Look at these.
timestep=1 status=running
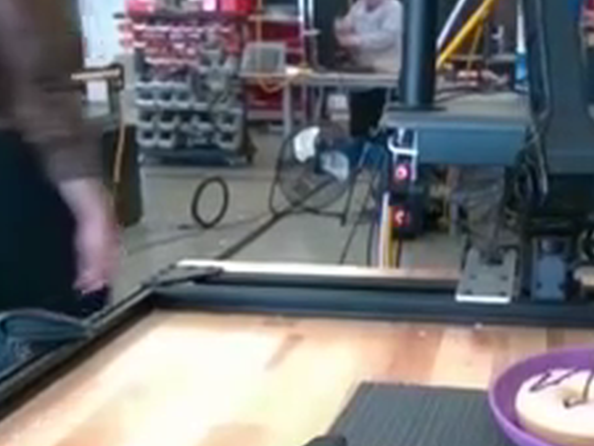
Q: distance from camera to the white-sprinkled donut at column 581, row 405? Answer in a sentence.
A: The white-sprinkled donut at column 581, row 405 sits about 0.49 meters away.
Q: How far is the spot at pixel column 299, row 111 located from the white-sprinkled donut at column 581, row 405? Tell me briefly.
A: Looks like 4.18 meters.
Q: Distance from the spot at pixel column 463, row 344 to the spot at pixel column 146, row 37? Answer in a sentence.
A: It comes to 4.19 meters.
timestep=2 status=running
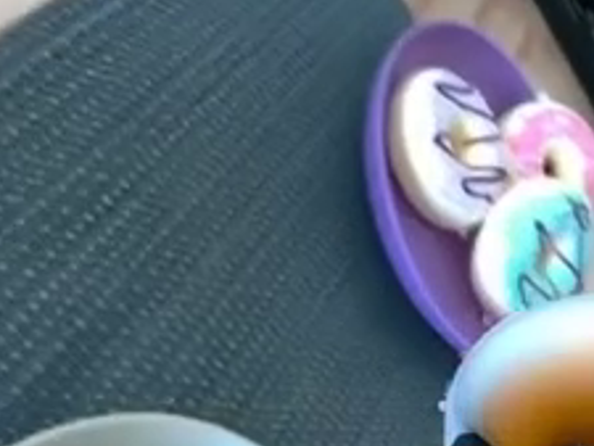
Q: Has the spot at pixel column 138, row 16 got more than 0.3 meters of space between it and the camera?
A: Yep.
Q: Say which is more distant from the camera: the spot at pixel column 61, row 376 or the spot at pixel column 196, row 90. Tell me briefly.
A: The spot at pixel column 196, row 90, I'd say.
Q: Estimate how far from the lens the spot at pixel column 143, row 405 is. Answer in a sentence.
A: I'd say 0.33 meters.
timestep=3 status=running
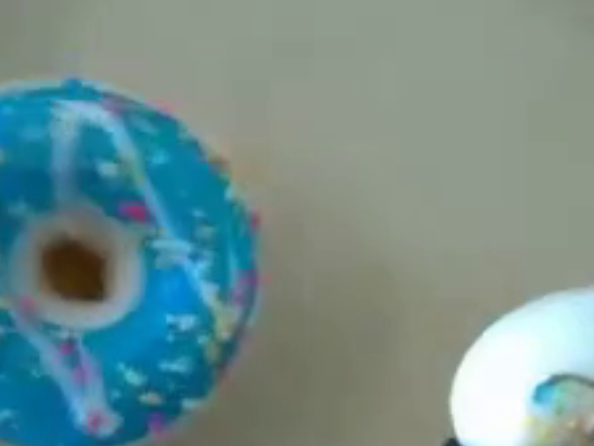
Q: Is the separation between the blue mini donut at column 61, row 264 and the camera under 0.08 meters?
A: Nope.
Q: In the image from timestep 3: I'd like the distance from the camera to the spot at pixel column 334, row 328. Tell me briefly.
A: Close to 0.14 meters.
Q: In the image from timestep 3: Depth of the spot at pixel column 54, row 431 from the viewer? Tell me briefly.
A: About 0.11 meters.
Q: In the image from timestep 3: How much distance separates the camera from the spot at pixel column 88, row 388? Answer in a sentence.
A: The depth is 0.11 meters.
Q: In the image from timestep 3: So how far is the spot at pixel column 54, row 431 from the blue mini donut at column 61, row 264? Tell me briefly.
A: Straight line: 0.02 meters.
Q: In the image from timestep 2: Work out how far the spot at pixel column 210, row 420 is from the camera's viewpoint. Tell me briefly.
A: 0.35 meters.
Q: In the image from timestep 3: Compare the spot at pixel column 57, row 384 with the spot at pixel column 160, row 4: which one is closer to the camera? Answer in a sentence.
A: That's the spot at pixel column 57, row 384.
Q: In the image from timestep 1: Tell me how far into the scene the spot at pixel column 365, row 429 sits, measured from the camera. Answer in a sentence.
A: Its depth is about 0.53 meters.
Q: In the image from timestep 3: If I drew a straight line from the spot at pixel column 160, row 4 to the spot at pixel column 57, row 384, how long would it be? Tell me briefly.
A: approx 0.06 meters
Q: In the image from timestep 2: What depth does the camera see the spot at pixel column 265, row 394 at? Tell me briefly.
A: Around 0.38 meters.
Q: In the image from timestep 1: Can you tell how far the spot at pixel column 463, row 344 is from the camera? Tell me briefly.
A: Roughly 0.68 meters.
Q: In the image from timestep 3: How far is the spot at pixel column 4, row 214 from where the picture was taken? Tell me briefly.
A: About 0.11 meters from the camera.
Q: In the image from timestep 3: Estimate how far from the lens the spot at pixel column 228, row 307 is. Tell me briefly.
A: Looks like 0.12 meters.
